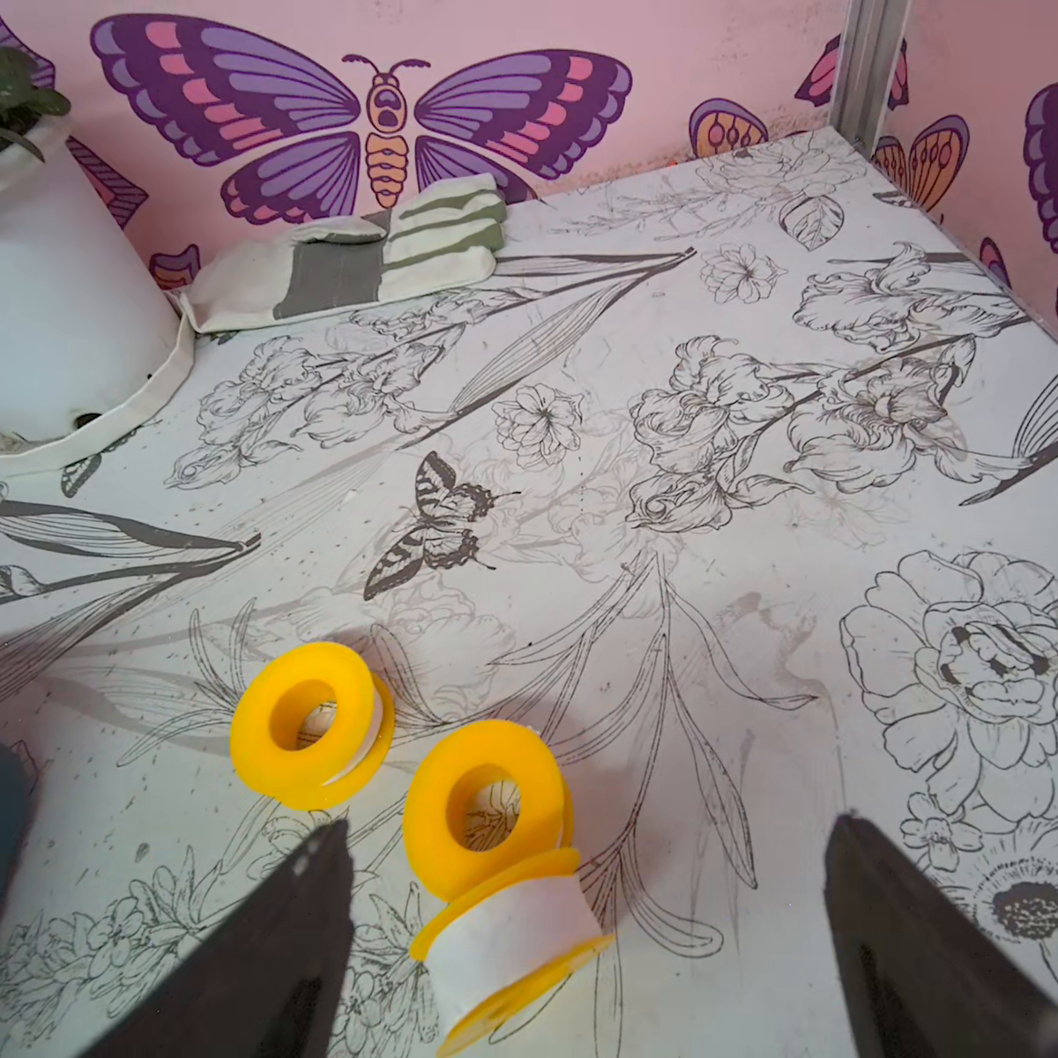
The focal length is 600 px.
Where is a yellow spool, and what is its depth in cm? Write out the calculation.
Position in the image: (495, 751)
Opposite edges: (405, 843), (557, 763)
Size in pixels = √((557 - 405)² + (843 - 763)²) = 172 px
Real size ≈ 5.8 cm
Depth = focal length · real size / size in pixels = 600 · 5.8 / 172 = 20.2 cm
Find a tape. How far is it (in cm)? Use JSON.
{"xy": [318, 773], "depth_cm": 22.6}
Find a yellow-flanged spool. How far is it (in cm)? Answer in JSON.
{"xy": [512, 935], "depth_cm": 16.5}
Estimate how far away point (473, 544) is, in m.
0.31
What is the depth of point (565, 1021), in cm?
19.5
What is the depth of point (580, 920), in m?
0.17
